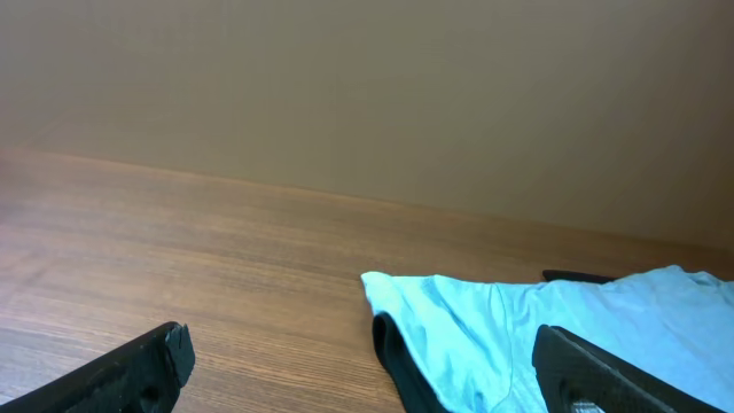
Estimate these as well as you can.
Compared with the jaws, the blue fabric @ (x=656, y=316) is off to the right.
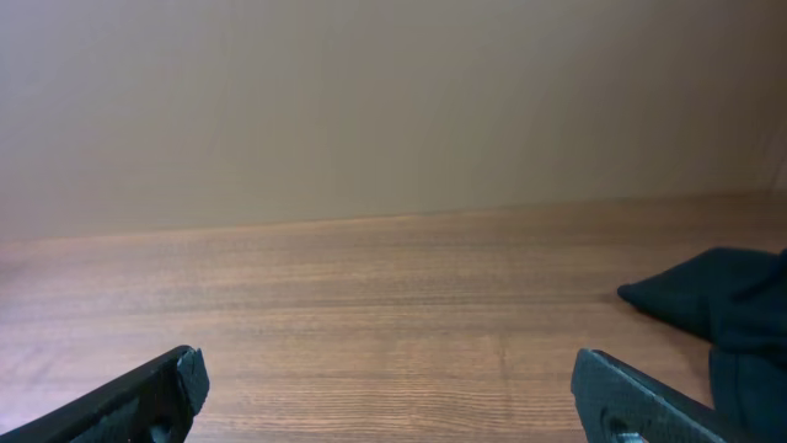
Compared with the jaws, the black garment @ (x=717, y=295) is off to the right.
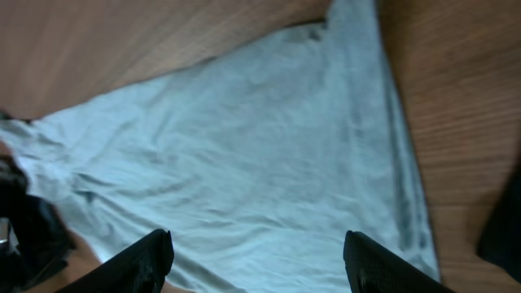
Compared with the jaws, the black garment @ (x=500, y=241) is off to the right.
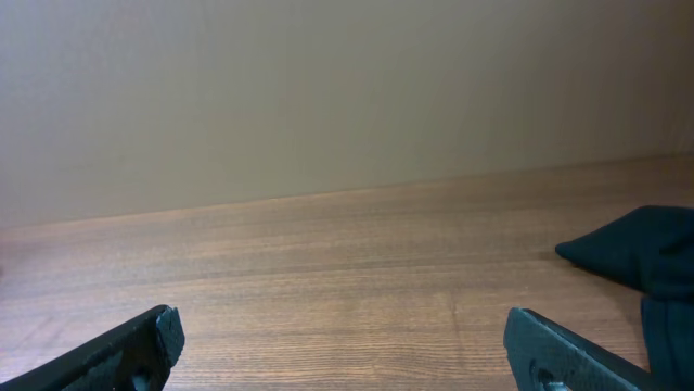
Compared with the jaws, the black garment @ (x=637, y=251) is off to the right.
